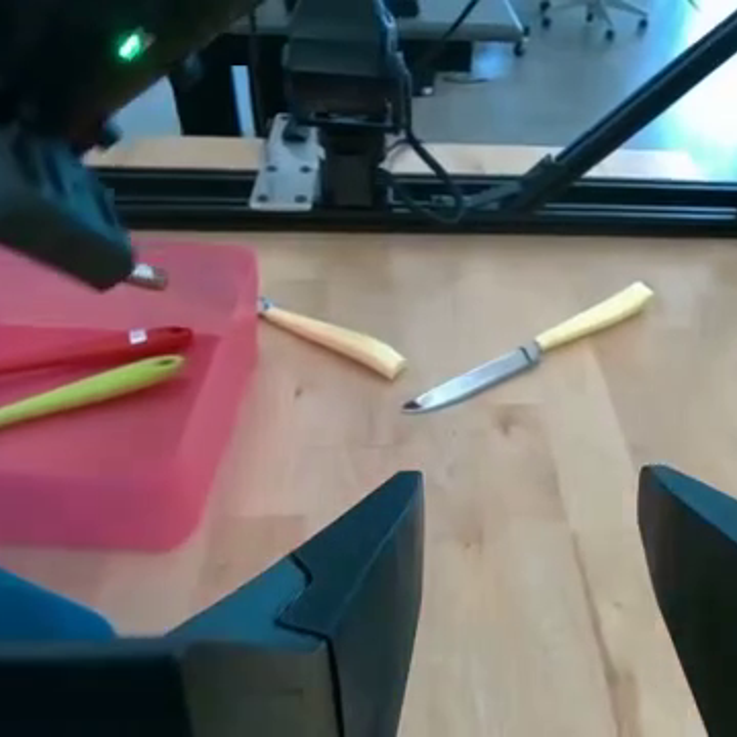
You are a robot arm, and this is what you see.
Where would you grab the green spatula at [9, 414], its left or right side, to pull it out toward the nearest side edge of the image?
Left.
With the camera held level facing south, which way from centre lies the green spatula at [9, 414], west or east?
East.
